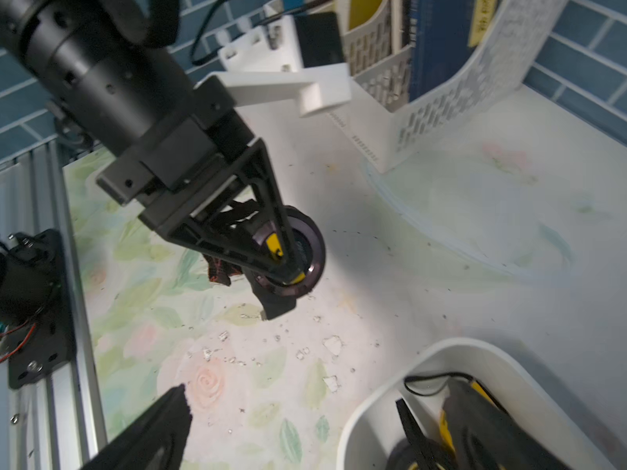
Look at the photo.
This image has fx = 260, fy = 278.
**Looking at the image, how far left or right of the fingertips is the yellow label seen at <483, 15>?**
20.8 cm right

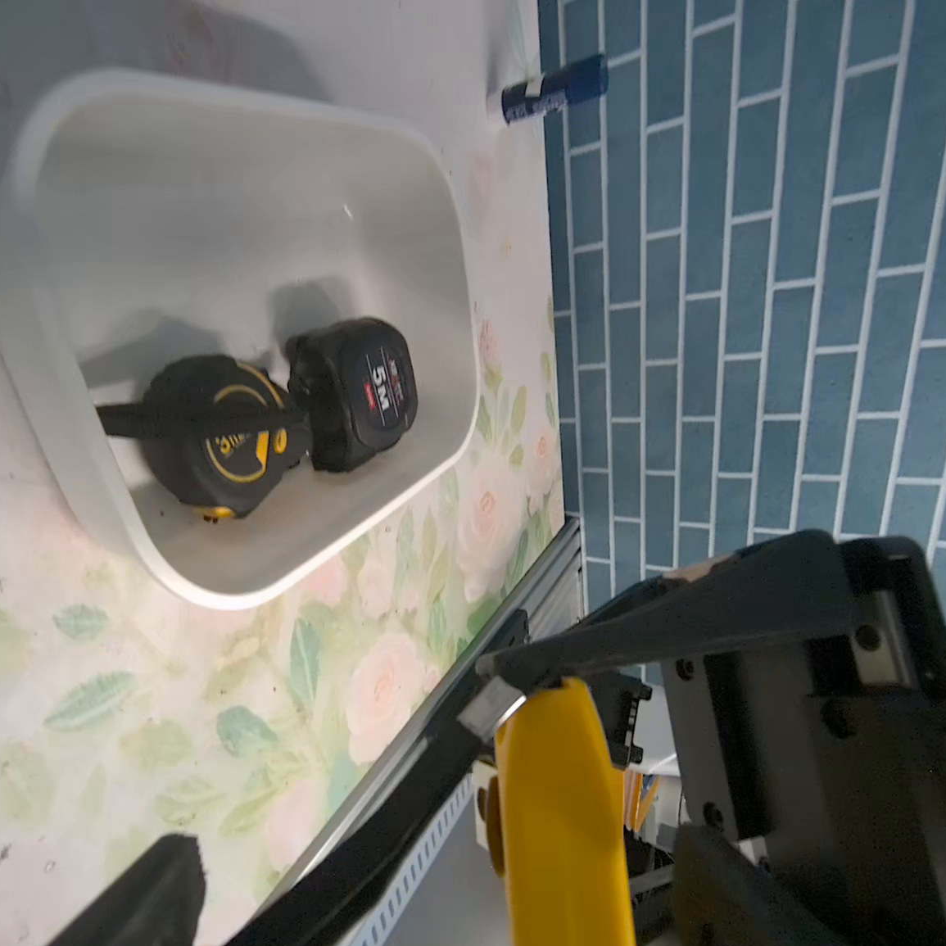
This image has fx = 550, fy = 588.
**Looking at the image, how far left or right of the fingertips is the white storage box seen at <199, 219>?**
10.6 cm left

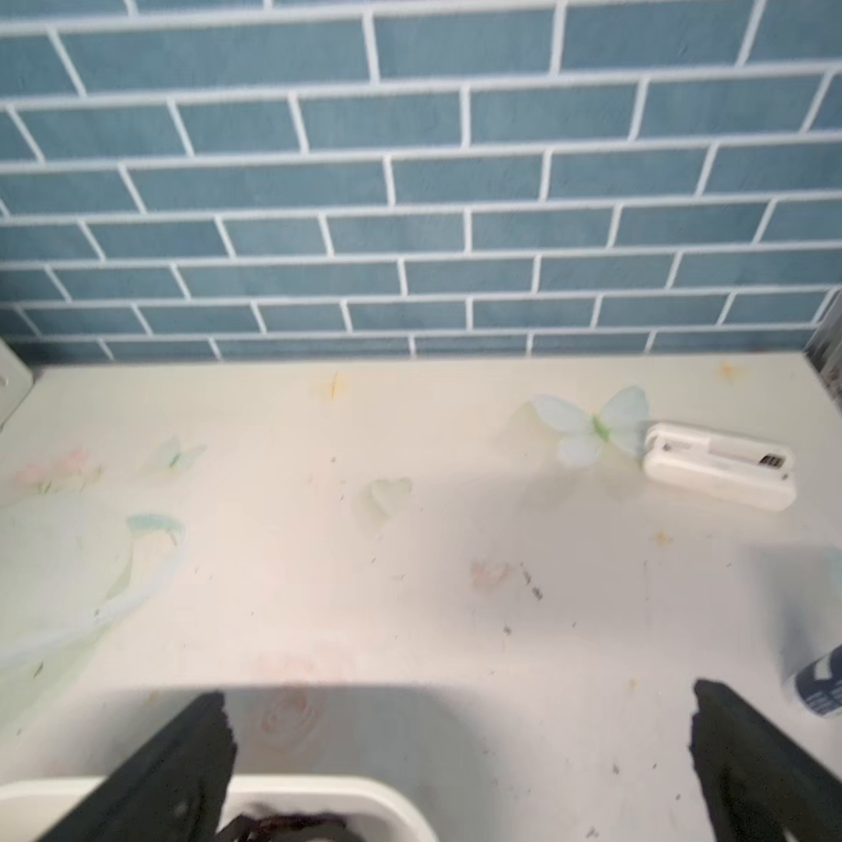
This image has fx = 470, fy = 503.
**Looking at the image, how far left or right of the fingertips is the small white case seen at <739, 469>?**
21.3 cm right

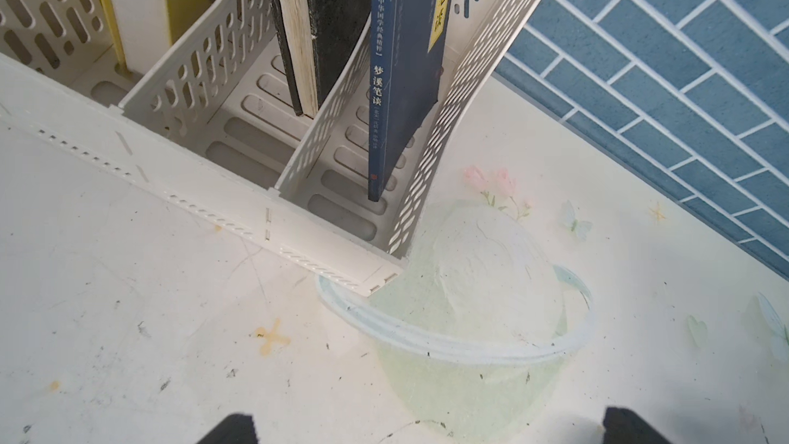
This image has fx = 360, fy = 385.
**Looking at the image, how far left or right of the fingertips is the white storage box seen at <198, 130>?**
16.8 cm left

